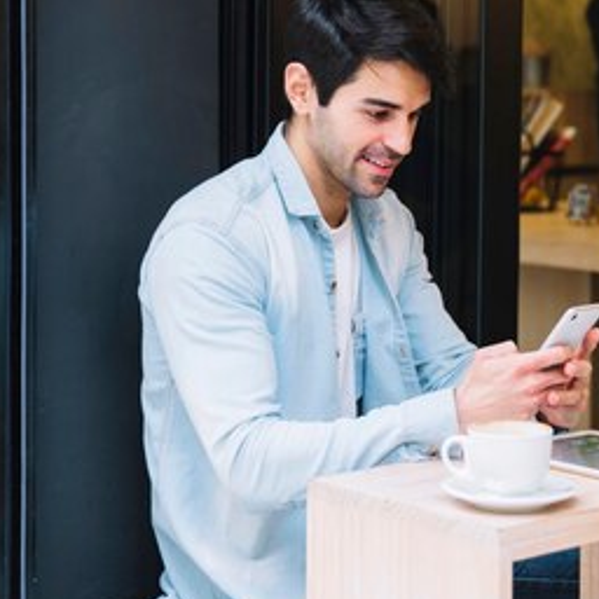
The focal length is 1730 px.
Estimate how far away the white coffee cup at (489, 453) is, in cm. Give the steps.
Edge pixels: (439, 453), (551, 450)
Physical span ~ 11.1 cm
Span in the image = sqrt((551 - 439)**2 + (453 - 450)**2) = 112 px
Distance from the camera = focal length * physical span / span in the image = 1730 * 11.1 / 112 = 171.5 cm
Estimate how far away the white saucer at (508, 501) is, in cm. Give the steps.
Edge pixels: (443, 492), (577, 493)
Physical span ~ 13.2 cm
Span in the image = sqrt((577 - 443)**2 + (493 - 492)**2) = 134 px
Distance from the camera = focal length * physical span / span in the image = 1730 * 13.2 / 134 = 170.4 cm
